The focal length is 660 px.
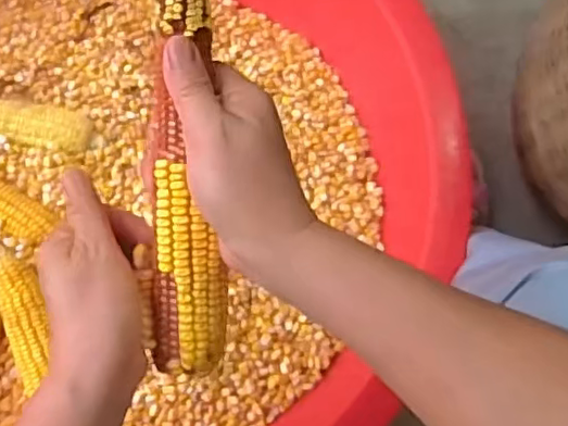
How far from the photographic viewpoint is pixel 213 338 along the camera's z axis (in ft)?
1.188

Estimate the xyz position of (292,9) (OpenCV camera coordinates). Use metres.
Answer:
(0.008, -0.236, 0.763)

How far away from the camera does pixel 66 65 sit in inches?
27.97

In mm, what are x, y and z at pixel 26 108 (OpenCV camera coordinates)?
(-266, -108, 643)

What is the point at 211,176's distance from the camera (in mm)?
315

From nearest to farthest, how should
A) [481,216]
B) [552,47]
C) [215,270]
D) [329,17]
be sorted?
[215,270]
[552,47]
[329,17]
[481,216]

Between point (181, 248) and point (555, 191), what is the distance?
46.9 cm

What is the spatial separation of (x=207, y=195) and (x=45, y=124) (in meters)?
0.399

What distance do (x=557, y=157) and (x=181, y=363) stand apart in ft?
1.468

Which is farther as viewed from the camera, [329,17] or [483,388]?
[329,17]

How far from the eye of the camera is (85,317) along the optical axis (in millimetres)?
323

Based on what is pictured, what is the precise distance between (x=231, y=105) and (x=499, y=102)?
0.675 metres

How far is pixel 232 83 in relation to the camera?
1.121 feet

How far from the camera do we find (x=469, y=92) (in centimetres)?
92.9

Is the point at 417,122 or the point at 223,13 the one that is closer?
the point at 417,122

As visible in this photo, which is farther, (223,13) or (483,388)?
(223,13)

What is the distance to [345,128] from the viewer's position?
2.444 ft

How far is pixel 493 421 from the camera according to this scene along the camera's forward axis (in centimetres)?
30.2

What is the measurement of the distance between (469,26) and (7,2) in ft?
1.972

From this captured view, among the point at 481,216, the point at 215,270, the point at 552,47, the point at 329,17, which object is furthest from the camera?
the point at 481,216

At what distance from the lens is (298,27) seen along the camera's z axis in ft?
2.529

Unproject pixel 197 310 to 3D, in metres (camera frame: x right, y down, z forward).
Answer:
(-0.048, 0.052, 0.353)

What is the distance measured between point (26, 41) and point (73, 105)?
0.104 meters
